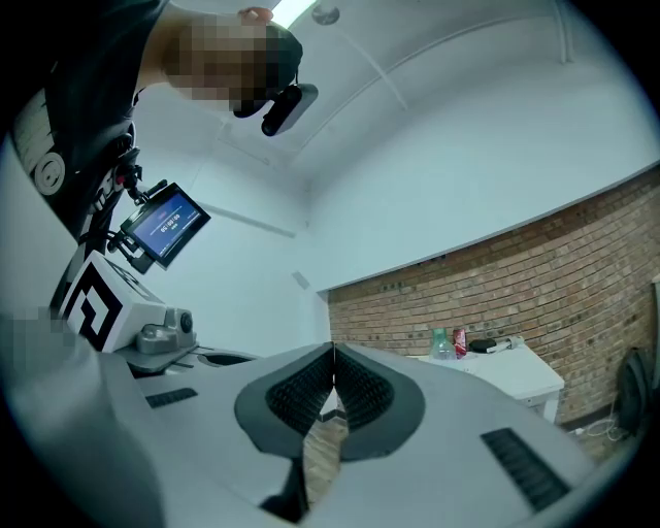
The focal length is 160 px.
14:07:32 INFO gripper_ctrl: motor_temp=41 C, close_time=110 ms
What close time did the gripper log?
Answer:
110 ms
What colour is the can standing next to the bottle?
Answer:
Red
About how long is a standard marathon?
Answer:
A marathon is about 42.2 kilometres long.
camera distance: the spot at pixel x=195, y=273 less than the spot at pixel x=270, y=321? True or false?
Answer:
true
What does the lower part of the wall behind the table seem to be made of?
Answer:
Brick
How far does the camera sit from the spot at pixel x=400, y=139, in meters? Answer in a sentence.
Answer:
The depth of the spot at pixel x=400, y=139 is 1.26 m.
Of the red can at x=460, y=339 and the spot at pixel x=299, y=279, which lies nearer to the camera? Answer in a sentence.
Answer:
In this photo, of the red can at x=460, y=339 and the spot at pixel x=299, y=279, the one closer to the camera is the red can at x=460, y=339.
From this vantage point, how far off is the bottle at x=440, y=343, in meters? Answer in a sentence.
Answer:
Seen from the camera, the bottle at x=440, y=343 lies at a depth of 0.58 m.
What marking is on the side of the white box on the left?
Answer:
It has a blocky black-and-white square pattern, like a visual marker.
